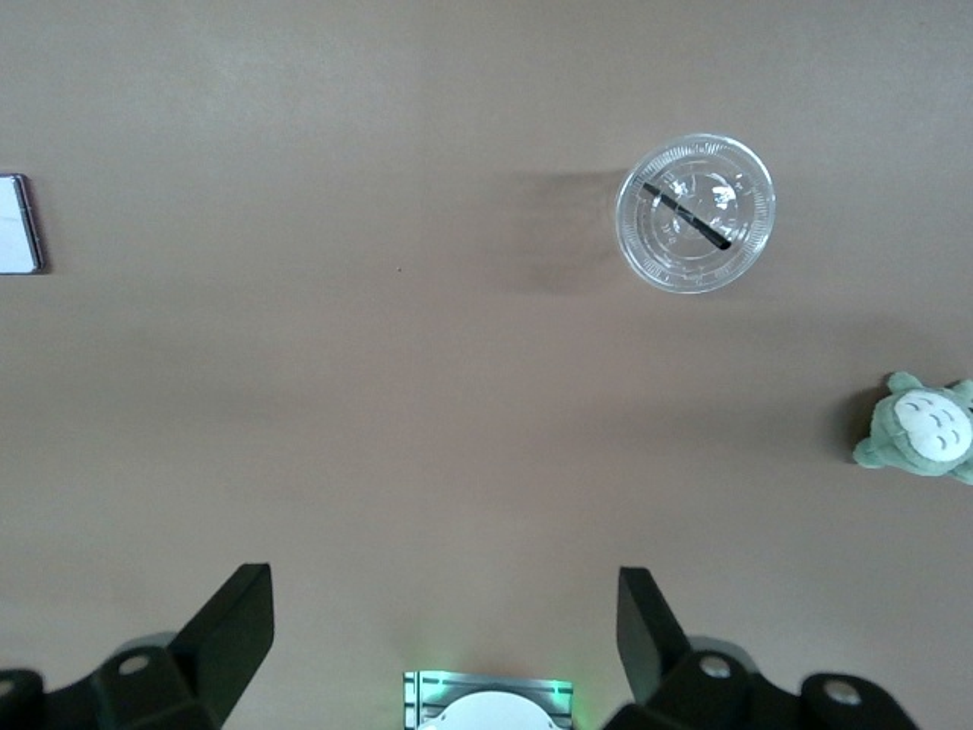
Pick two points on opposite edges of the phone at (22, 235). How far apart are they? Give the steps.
Actual size ≈ 8.7 cm
Opposite edges: (22, 175), (22, 274)
Size in pixels = 274 - 175 = 99 px
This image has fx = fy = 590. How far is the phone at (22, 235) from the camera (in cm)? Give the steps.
Distance from the camera = focal length * actual size / size in pixels = 590 * 8.7 / 99 = 51.8 cm
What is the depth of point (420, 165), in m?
0.50
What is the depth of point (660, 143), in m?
0.49
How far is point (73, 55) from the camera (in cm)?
48.6
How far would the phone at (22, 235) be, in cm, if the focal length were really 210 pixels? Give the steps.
Distance from the camera = focal length * actual size / size in pixels = 210 * 8.7 / 99 = 18.5 cm
